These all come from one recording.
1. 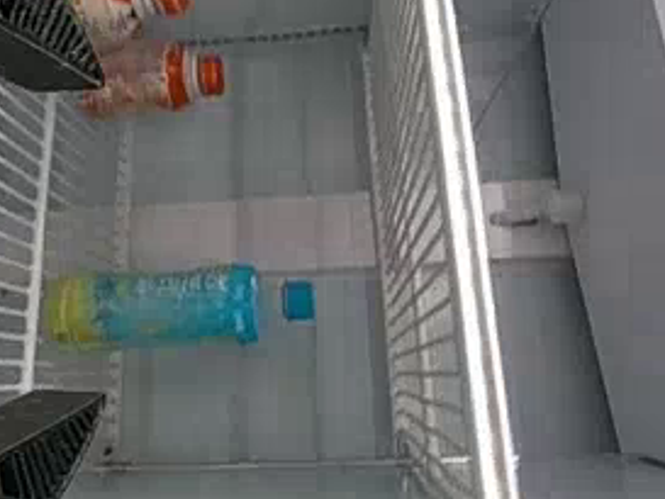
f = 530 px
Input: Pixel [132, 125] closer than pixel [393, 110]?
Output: Nope.
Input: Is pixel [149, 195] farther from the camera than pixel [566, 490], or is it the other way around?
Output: pixel [149, 195]
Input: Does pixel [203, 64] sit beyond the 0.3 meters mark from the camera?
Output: Yep.
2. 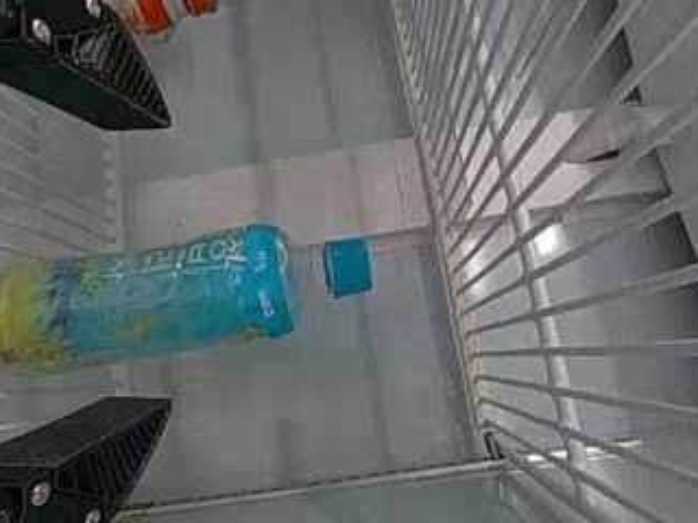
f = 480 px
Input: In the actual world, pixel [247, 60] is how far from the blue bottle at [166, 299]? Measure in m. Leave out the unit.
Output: 0.308
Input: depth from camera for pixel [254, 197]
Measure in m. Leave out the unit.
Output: 0.419
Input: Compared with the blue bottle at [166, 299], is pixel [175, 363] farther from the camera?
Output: Yep.
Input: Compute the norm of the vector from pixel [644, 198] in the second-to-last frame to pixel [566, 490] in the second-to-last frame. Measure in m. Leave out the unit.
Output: 0.233
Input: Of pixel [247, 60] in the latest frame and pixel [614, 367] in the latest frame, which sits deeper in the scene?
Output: pixel [247, 60] in the latest frame
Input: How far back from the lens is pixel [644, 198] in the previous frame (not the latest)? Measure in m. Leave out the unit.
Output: 0.438
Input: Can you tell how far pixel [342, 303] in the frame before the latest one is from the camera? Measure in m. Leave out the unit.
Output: 0.564
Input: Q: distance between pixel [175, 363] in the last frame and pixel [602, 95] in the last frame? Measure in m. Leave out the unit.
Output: 0.444
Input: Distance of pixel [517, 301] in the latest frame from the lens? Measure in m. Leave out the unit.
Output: 0.387
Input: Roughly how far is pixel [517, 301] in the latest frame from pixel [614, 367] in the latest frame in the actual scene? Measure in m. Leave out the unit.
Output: 0.097
